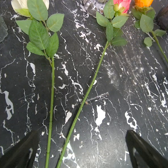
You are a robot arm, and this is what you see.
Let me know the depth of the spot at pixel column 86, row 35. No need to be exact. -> 273 mm.
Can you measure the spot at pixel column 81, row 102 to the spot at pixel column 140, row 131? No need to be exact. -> 161 mm.
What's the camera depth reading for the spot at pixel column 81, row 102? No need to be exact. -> 218 mm.
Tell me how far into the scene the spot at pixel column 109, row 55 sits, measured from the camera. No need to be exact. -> 274 mm.
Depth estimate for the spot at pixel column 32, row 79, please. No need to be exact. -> 204 mm.
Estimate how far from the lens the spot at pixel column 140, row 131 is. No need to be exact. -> 236 mm.
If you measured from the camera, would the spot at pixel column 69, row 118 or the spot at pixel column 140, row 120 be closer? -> The spot at pixel column 69, row 118.
